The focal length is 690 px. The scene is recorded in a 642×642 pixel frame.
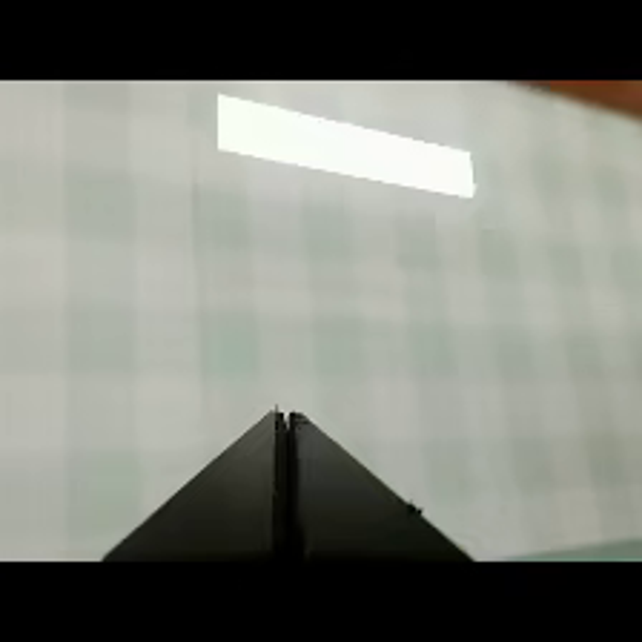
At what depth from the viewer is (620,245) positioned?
0.594m

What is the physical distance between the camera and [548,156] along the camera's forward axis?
0.578 metres

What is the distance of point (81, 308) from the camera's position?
0.373 m

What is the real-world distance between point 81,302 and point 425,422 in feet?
0.759

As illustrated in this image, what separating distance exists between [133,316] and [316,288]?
12.1 cm

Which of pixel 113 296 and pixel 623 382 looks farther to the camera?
pixel 623 382

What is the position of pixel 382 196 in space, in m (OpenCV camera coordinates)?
(0.059, -0.096, 0.485)

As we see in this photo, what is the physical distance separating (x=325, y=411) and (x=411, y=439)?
0.213ft

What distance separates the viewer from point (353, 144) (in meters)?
0.484

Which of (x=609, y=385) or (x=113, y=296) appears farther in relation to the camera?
(x=609, y=385)

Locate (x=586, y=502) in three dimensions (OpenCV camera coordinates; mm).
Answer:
(209, 125, 502)

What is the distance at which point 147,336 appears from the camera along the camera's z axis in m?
0.386

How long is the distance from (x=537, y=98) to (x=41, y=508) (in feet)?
1.680

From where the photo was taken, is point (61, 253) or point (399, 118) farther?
point (399, 118)

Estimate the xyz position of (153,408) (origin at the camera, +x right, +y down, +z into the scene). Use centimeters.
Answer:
(-8.0, 4.2, 37.9)

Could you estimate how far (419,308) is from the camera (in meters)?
0.477

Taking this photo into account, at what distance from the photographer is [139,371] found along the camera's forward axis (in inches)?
14.94

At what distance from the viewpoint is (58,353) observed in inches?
14.27

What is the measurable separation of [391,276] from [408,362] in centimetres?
6.0

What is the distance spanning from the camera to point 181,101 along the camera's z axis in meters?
0.433

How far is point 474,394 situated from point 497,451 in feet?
0.140
